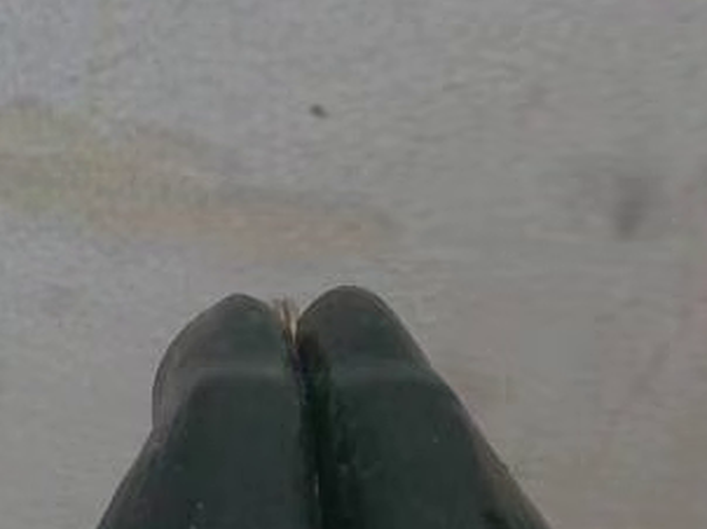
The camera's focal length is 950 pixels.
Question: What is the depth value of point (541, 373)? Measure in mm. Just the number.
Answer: 253

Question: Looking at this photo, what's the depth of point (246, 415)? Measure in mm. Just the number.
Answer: 71

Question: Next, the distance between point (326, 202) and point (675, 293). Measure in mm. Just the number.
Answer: 86

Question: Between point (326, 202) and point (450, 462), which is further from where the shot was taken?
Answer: point (326, 202)

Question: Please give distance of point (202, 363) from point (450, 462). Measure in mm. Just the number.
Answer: 22

